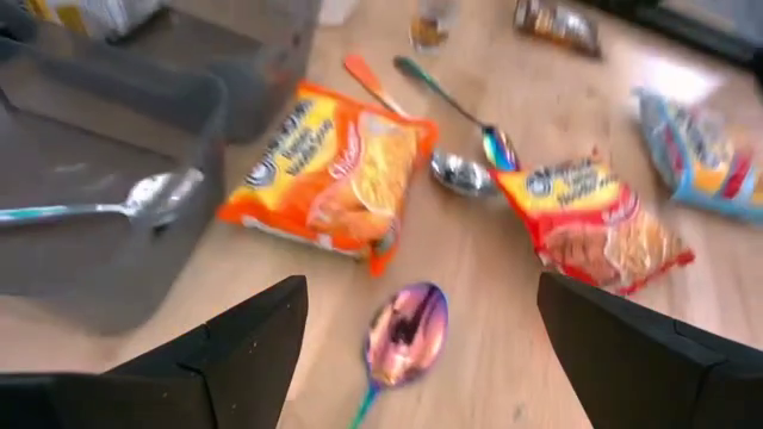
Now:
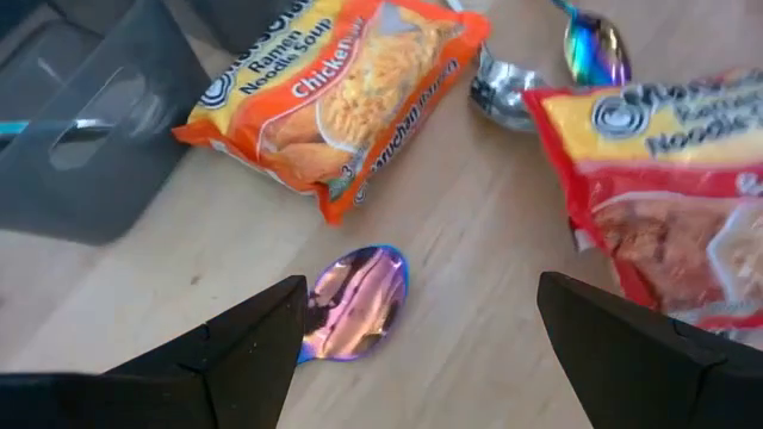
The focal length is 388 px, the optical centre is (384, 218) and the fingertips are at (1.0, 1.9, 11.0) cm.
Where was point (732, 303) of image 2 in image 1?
[623, 279]
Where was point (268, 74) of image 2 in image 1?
[301, 160]
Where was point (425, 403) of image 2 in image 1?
[472, 406]
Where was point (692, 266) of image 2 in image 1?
[602, 263]
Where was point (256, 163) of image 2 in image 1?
[306, 231]
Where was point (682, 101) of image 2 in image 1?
[564, 175]
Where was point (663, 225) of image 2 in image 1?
[583, 242]
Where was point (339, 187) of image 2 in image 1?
[388, 243]
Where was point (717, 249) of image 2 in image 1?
[608, 252]
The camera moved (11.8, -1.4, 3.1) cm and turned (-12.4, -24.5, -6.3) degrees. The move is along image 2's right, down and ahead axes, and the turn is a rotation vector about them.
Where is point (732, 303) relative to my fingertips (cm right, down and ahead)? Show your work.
Match in image 1: (623, 279)
Lens distortion: small
With the camera's turn undone = (623, 279) rotated by (12.4, 24.5, 6.3) degrees = (939, 253)
Shift in x = 939 - 732 = 207 px
Pixels from centre = 939 - 384 = 555 px
Depth = (focal length * move right - pixels from centre * move ahead) / shift = (388 * 11.8 - 555 * 3.1) / 207 = (4578.4 - 1720.5) / 207 = 2857.9 / 207 = 13.8 cm
Right of the camera: about 12.6 cm
Down from the camera: about 3.1 cm
Offset = (right, down, depth) - fingertips = (12.6, 3.1, 13.8) - (1.0, 1.9, 11.0) = (11.6, 1.2, 2.8) cm
Between the fingers? no
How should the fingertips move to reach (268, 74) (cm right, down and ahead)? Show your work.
Match in image 1: (301, 160)
Lens distortion: small
With the camera's turn undone = (301, 160) rotated by (12.4, 24.5, 6.3) degrees = (482, 68)
Shift in x = 482 - 268 = 214 px
Pixels from centre = 482 - 384 = 98 px
Depth = (focal length * move right - pixels from centre * move ahead) / shift = (388 * 11.8 - 98 * 3.1) / 214 = (4578.4 - 303.8) / 214 = 4274.6 / 214 = 20.0 cm
Right of the camera = (x - centre x) * depth / focal length = (268 - 384) * 20.0 / 388 = -6.0 cm
Down from the camera = (y - centre y) * depth / focal length = (74 - 218) * 20.0 / 388 = -7.4 cm
Offset = (right, down, depth) - fingertips = (-6.0, -7.4, 20.0) - (1.0, 1.9, 11.0) = (-7.0, -9.3, 9.0) cm
Between the fingers? no
